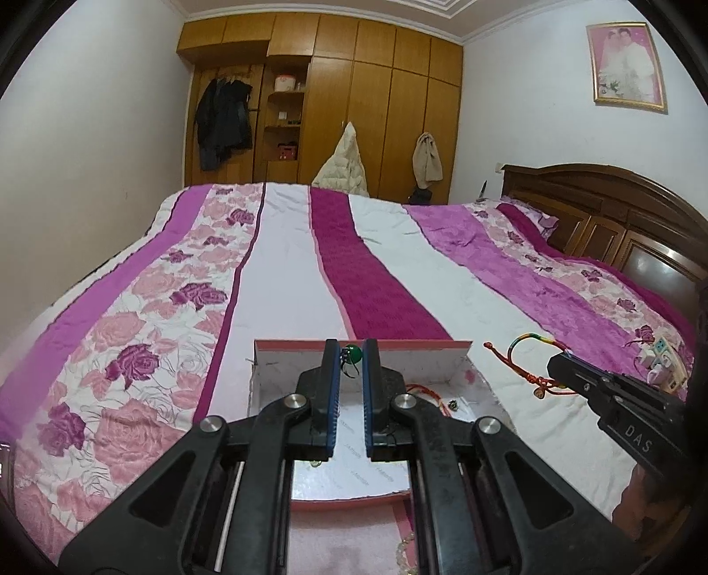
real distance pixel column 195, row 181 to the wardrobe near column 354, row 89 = 201.5 centimetres
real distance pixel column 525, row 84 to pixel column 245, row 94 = 271.6 centimetres
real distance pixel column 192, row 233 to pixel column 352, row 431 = 83.8 centimetres
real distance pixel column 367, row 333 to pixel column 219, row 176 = 295.0 centimetres
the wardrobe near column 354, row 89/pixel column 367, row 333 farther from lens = the wardrobe near column 354, row 89
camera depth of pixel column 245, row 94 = 226.5 centimetres
